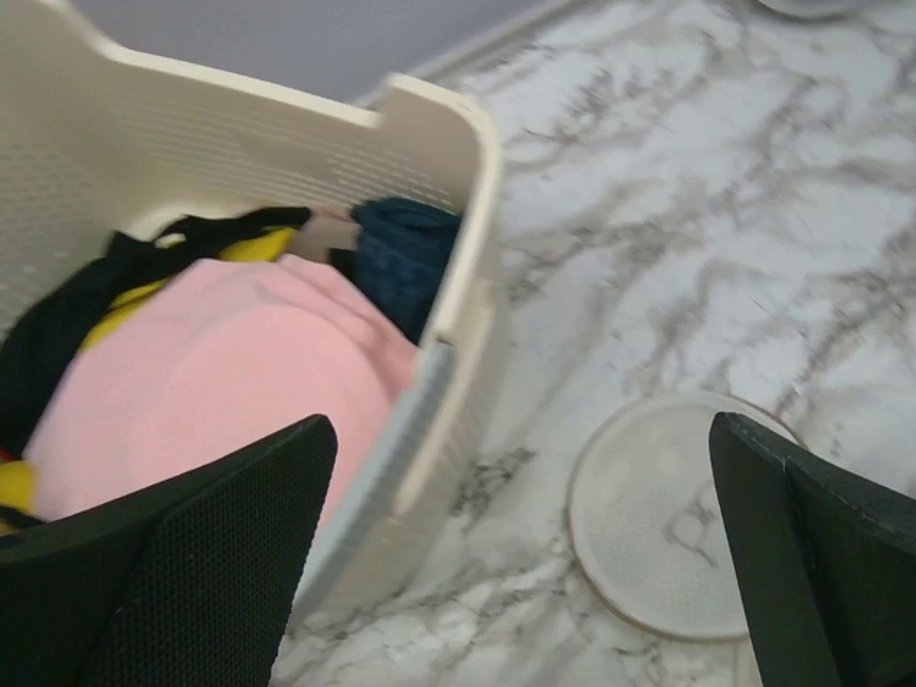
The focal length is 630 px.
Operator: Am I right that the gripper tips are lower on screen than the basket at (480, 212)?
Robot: Yes.
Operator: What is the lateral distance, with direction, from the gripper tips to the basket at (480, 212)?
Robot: 2.3 cm to the left.
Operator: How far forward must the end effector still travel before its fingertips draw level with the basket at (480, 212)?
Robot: 14.0 cm.
